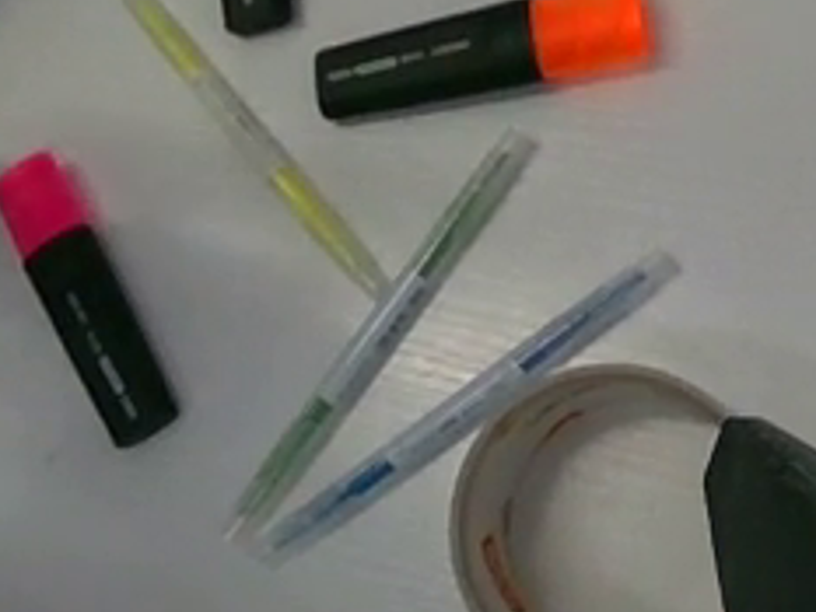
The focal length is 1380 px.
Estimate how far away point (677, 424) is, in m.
0.39
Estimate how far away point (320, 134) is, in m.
0.45
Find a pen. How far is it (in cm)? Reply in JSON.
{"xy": [166, 33], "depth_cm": 47.0}
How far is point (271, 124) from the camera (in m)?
0.45
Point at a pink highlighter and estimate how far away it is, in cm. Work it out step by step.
Position in the image: (40, 201)
Edges: (21, 160), (147, 434)
Apparent span = √((147 − 21)² + (434 − 160)²) = 302 px
Actual span ≈ 10.4 cm
Distance from the camera = focal length × actual span / apparent span = 1380 × 10.4 / 302 = 47.5 cm
